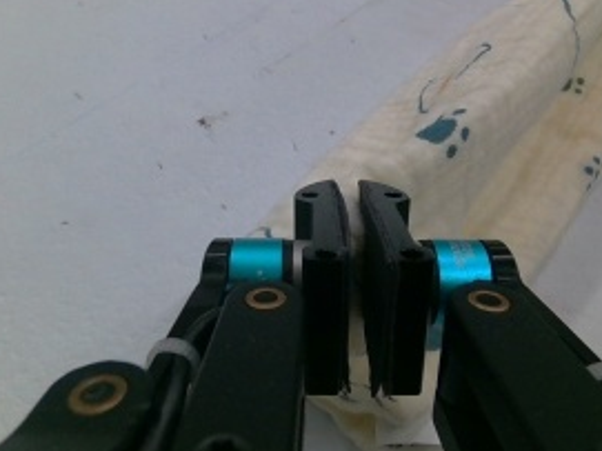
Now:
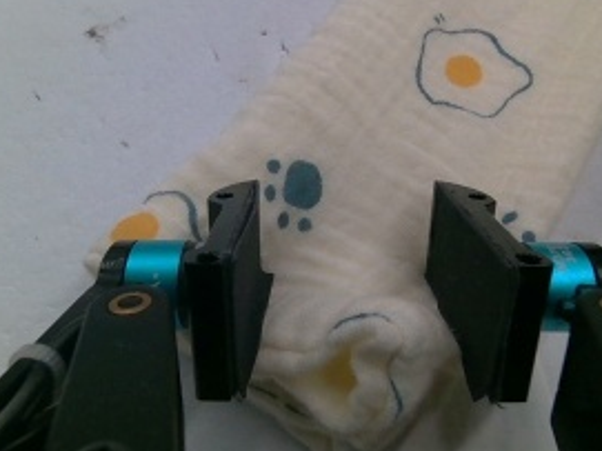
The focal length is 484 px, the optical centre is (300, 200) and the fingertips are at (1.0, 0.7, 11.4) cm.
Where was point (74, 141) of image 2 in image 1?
[186, 201]
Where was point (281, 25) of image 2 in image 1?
[345, 126]
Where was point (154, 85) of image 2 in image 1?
[247, 165]
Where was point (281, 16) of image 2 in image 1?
[345, 120]
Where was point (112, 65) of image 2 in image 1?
[216, 147]
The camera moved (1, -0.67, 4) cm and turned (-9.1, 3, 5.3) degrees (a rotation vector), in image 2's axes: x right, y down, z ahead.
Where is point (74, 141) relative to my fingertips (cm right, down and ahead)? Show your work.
In image 1: (186, 201)
Lens distortion: small
Corrected for the turn = (186, 201) rotated by (9.1, -3, -5.3) degrees = (154, 135)
Parallax in x = 154 - 74 = 80 px
Pixels from centre = 154 - 300 = -146 px
Depth = (focal length * move right - pixels from centre * move ahead) / parallax = (484 * 1 - (-146) * 4) / 80 = (484 - (-584)) / 80 = 1068 / 80 = 13.3 cm
Right of the camera = (x - centre x) * depth / focal length = (74 - 300) * 13.3 / 484 = -6.2 cm
Down from the camera = (y - centre y) * depth / focal length = (141 - 200) * 13.3 / 484 = -1.6 cm
Offset = (right, down, depth) - fingertips = (-6.2, -1.6, 13.3) - (1.0, 0.7, 11.4) = (-7.2, -2.3, 1.9) cm
Between the fingers? no
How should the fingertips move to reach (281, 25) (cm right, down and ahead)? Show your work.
In image 1: (345, 126)
Lens distortion: small
Corrected for the turn = (345, 126) rotated by (9.1, -3, -5.3) degrees = (310, 42)
Parallax in x = 310 - 281 = 29 px
Pixels from centre = 310 - 300 = 10 px
Depth = (focal length * move right - pixels from centre * move ahead) / parallax = (484 * 1 - 10 * 4) / 29 = (484 - 40) / 29 = 444 / 29 = 15.3 cm
Right of the camera = (x - centre x) * depth / focal length = (281 - 300) * 15.3 / 484 = -0.6 cm
Down from the camera = (y - centre y) * depth / focal length = (25 - 200) * 15.3 / 484 = -5.5 cm
Offset = (right, down, depth) - fingertips = (-0.6, -5.5, 15.3) - (1.0, 0.7, 11.4) = (-1.6, -6.2, 3.9) cm
Between the fingers? no
